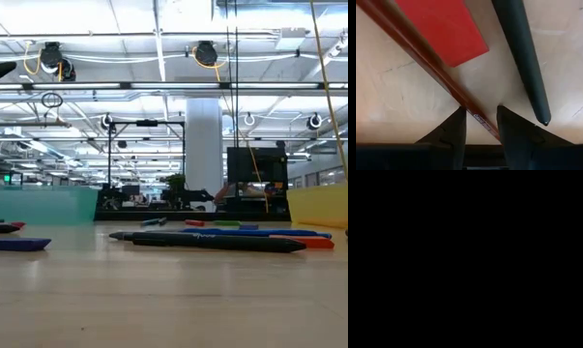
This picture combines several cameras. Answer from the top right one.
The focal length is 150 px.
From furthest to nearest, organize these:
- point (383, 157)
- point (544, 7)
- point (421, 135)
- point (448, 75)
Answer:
point (421, 135) → point (448, 75) → point (544, 7) → point (383, 157)

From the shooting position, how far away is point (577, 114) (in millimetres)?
102

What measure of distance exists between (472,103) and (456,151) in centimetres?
3.6

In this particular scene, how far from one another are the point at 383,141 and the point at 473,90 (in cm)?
9.5

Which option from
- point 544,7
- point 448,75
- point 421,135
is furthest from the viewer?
point 421,135

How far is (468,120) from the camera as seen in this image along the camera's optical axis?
0.11 m

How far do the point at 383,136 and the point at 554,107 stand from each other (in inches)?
4.94

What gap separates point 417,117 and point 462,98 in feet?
0.12

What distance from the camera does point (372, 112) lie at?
9.3 centimetres

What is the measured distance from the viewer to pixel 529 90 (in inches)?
3.18

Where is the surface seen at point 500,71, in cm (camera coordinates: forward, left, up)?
(7.7, -1.5, 0.7)

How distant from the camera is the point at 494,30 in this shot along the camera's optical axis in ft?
0.20

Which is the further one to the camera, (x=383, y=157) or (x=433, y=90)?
(x=433, y=90)

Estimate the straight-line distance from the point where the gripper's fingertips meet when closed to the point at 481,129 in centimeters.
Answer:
1.4

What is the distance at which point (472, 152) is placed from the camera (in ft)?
0.43

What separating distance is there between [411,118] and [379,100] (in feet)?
0.07

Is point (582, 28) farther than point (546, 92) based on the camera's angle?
No

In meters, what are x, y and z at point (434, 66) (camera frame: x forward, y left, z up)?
(0.073, 0.017, 0.009)

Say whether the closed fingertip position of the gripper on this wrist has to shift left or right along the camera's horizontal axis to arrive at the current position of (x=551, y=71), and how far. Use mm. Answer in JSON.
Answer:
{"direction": "right", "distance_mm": 31}

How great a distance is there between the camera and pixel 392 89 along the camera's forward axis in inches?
3.16

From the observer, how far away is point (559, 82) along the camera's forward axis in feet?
0.26

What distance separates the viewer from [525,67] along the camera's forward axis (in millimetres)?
70

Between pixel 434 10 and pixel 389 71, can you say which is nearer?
pixel 434 10

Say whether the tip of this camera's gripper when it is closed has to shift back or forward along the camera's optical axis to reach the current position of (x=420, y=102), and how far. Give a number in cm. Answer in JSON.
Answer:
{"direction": "back", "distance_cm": 2.0}

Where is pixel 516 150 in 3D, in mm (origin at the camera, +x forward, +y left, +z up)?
(74, -23, -32)

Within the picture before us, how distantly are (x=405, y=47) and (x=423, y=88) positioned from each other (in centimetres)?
2.5

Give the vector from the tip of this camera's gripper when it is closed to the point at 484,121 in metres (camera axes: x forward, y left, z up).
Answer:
(-0.004, -0.002, -0.006)
